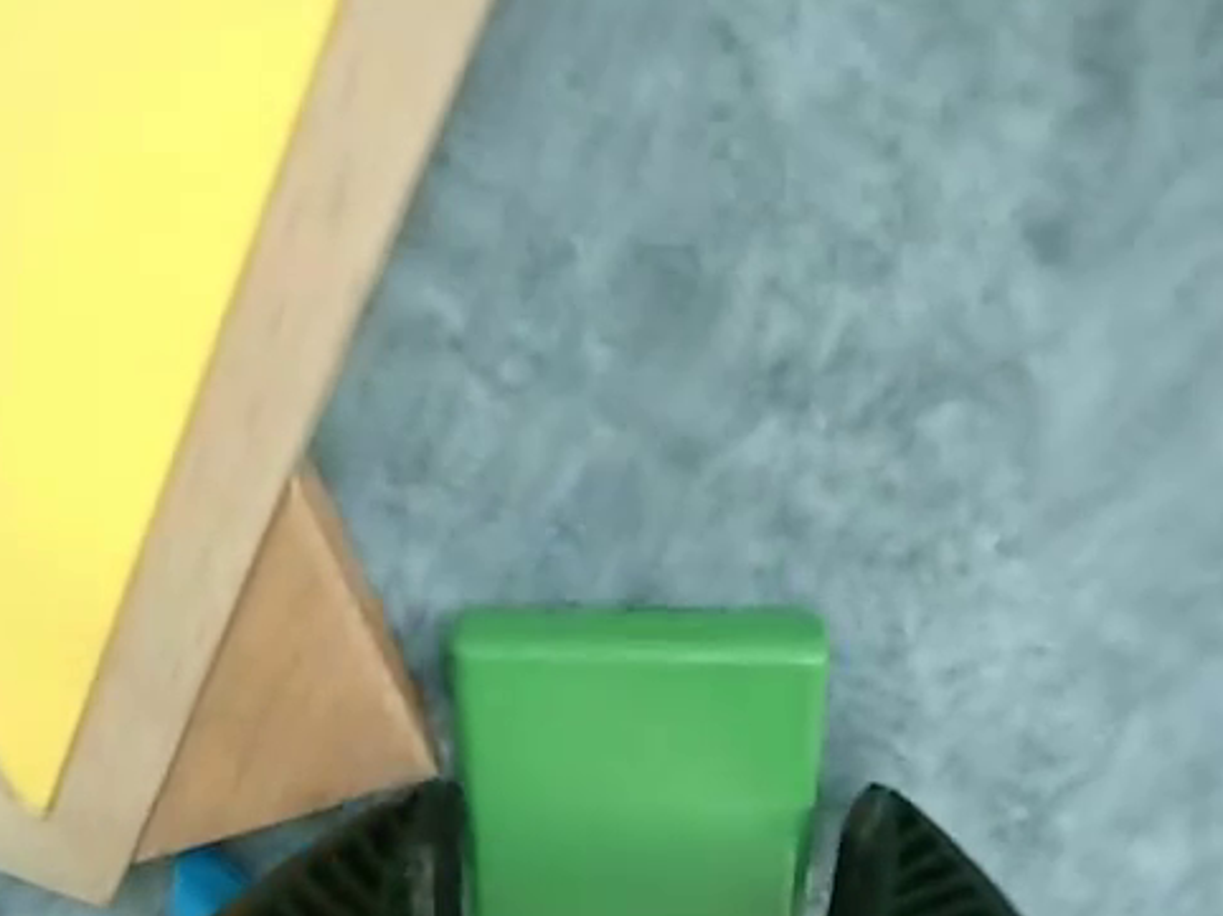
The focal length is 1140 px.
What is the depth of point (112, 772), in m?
0.116
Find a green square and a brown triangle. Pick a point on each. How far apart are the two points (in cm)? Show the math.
Green square: at (638, 767), depth: about 11.2 cm
Brown triangle: at (290, 704), depth: about 11.1 cm
Offset in the image plane: about 3.4 cm
Depth offset = 11.2 - 11.1 = 0.1 cm
Distance = sqrt(offset in the image plane^2 + depth offset^2) = sqrt(3.4^2 + 0.1^2) = 3.4 cm
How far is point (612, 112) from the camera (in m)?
0.095
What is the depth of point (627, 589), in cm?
11.4
